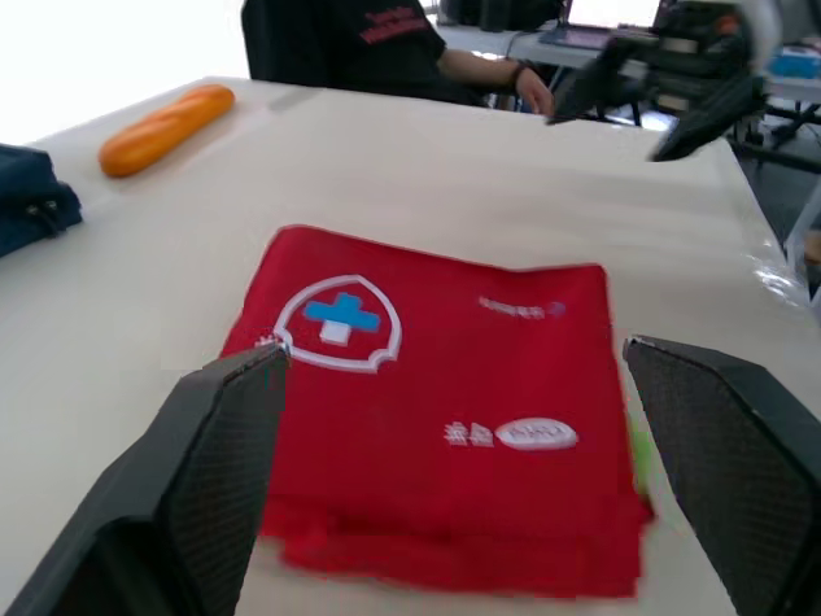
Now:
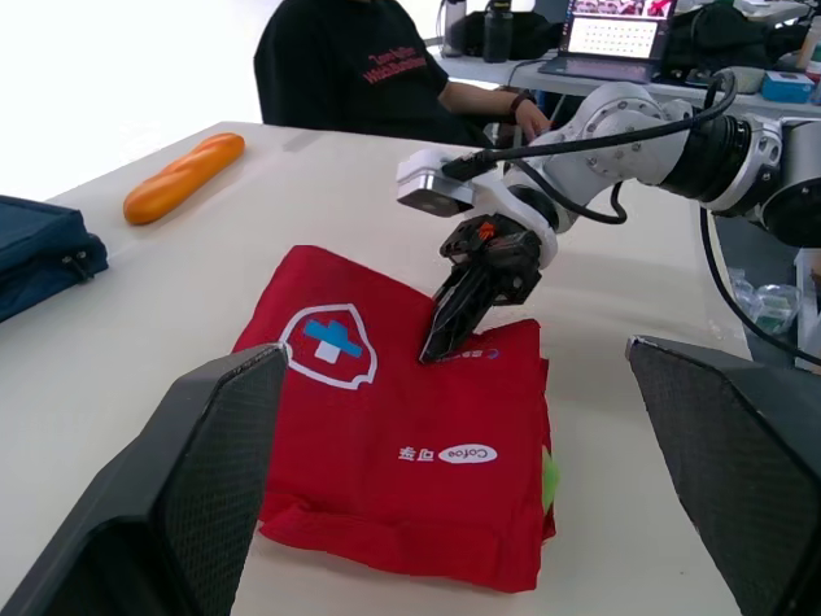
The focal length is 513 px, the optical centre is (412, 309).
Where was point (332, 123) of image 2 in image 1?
[327, 83]
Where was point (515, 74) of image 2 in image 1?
[514, 44]
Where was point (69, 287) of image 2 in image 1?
[35, 241]
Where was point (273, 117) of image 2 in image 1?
[262, 73]
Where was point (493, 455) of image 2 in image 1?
[569, 433]
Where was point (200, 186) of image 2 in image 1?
[186, 138]
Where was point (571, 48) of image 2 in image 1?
[571, 19]
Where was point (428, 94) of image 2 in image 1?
[427, 58]
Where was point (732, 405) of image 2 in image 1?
on the gripper
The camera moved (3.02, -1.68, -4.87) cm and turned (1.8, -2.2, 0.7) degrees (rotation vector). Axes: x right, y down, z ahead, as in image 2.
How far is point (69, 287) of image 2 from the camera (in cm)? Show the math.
In image 1: (35, 241)
Lens distortion: small
With the camera's turn undone = (35, 241) rotated by (-1.8, 2.2, -0.7) degrees = (65, 263)
Disparity in y = 263 - 287 = -24 px
Pixels from centre = 263 - 309 = -46 px
Depth = (focal length * move down - pixels from centre * move ahead) / disparity = (513 * (-1.68) - (-46) * (-4.87)) / (-24) = (-861.84 - 224.02) / (-24) = -1085.86 / (-24) = 45.2 cm
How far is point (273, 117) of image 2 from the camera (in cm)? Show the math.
In image 1: (262, 73)
Lens distortion: small
With the camera's turn undone = (262, 73) rotated by (-1.8, 2.2, -0.7) degrees = (282, 96)
Disparity in y = 96 - 117 = -21 px
Pixels from centre = 96 - 309 = -213 px
Depth = (focal length * move down - pixels from centre * move ahead) / disparity = (513 * (-1.68) - (-213) * (-4.87)) / (-21) = (-861.84 - 1037.31) / (-21) = -1899.15 / (-21) = 90.4 cm
